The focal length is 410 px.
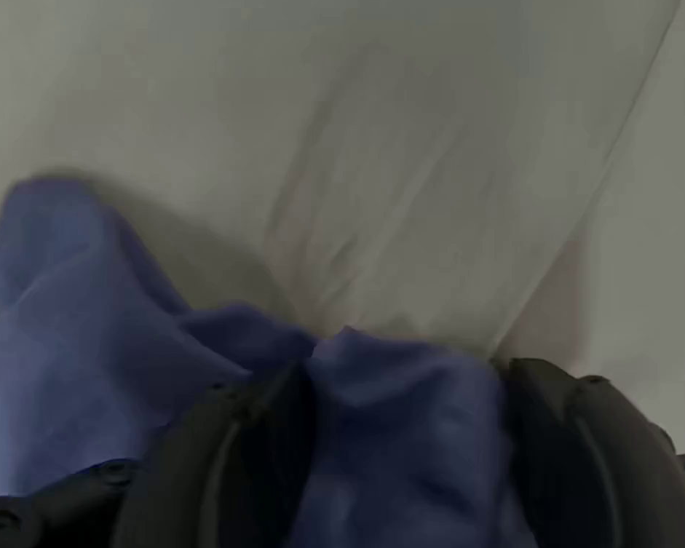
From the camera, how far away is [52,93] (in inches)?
4.80

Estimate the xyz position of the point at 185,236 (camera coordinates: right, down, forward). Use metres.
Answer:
(-0.043, -0.009, 0.110)

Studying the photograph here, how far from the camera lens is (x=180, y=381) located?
0.334 feet

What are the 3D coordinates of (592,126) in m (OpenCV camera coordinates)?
(0.078, -0.044, 0.108)

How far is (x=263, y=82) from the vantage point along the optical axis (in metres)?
0.12

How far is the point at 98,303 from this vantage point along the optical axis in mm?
104

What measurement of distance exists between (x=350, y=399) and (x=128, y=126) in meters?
0.10

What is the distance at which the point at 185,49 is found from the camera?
12.1cm

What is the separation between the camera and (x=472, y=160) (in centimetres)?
10.8

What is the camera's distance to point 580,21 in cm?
11.5

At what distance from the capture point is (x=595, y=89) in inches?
4.33

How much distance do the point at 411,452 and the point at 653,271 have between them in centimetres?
8.6

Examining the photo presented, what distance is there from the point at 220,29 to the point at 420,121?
77 millimetres

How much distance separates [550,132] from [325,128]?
0.07 m

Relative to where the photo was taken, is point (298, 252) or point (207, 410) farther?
point (298, 252)

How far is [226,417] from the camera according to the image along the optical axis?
0.272ft

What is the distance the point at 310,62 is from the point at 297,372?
9.0cm

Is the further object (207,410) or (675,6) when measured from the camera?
(675,6)

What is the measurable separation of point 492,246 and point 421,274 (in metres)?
0.02

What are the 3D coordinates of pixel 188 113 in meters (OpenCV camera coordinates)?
(-0.049, -0.047, 0.116)
